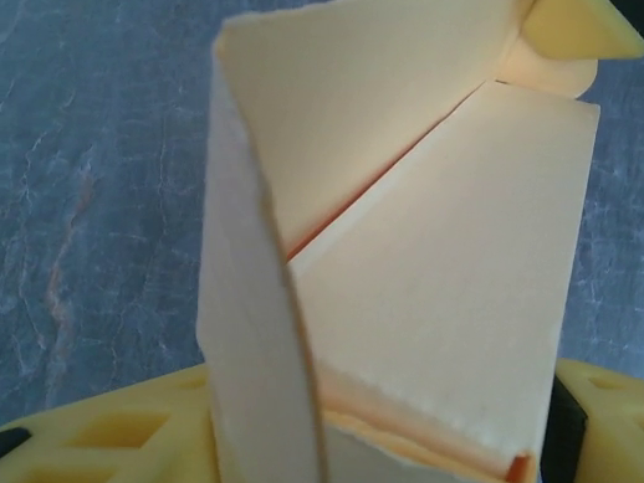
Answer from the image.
Prompt: What's the distance between the gripper's fingertips and the paper box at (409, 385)?
a: 3 mm b: 14 mm c: 7 mm d: 28 mm
Response: d

